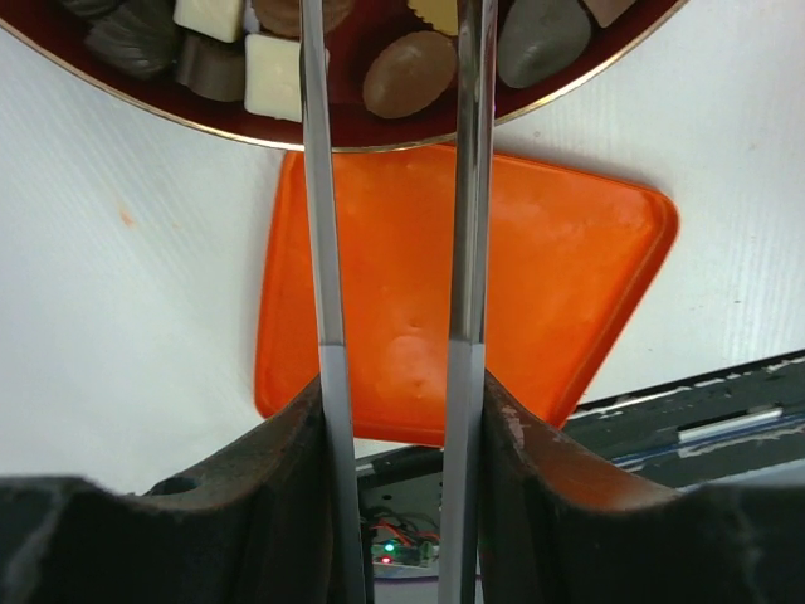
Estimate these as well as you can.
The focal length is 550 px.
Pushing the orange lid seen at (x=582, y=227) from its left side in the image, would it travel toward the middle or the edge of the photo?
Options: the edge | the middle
the edge
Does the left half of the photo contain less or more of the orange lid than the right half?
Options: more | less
less
